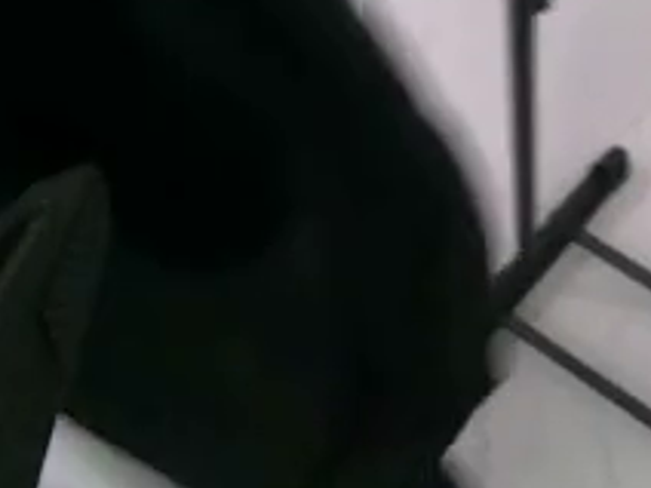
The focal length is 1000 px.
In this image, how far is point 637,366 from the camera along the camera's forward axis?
1104 millimetres

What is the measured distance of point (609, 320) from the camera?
1138 millimetres

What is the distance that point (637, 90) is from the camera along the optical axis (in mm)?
1291

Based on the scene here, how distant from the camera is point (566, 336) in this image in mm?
1139

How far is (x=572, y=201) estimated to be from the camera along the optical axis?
1.19 m

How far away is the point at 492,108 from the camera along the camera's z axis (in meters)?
1.31

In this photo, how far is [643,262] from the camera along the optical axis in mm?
1163
